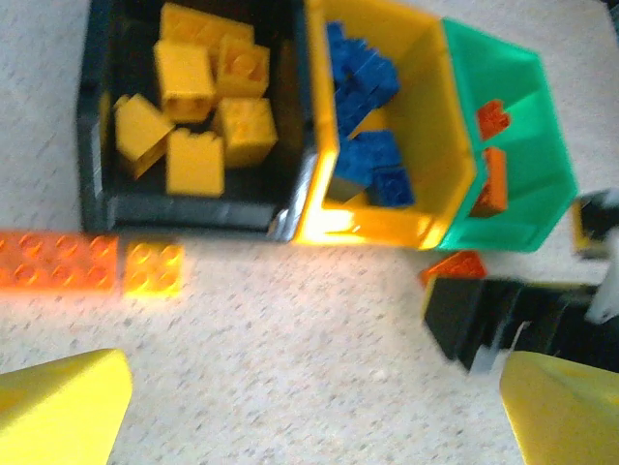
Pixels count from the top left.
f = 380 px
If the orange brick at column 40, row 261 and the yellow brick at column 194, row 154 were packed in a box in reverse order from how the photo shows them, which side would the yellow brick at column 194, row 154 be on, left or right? left
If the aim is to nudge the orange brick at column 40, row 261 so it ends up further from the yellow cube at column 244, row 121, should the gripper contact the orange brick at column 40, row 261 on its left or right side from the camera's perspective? right
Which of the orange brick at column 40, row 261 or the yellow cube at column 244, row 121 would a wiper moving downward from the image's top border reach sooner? the yellow cube
